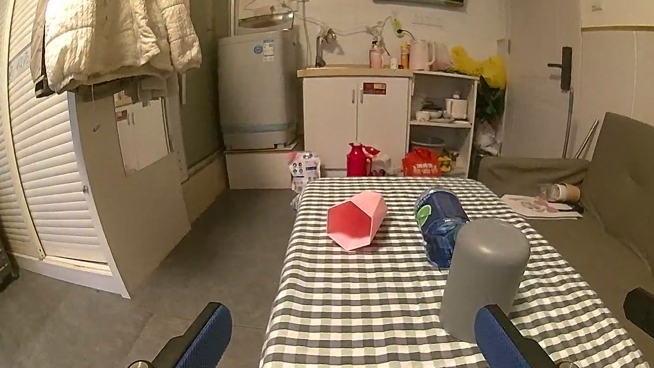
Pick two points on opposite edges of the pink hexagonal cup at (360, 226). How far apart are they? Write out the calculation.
Actual span ≈ 6.8 cm
Edges: (347, 199), (369, 244)
Span in the image = √((369 - 347)² + (244 - 199)²) = 50 px
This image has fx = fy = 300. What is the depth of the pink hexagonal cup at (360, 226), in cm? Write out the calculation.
Depth = focal length × actual span / span in the image = 300 × 6.8 / 50 = 40.8 cm
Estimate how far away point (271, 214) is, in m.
1.64
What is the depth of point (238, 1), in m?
1.81
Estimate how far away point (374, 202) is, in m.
0.41
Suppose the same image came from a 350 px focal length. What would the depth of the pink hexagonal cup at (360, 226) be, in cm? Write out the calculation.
Depth = focal length × actual span / span in the image = 350 × 6.8 / 50 = 47.6 cm
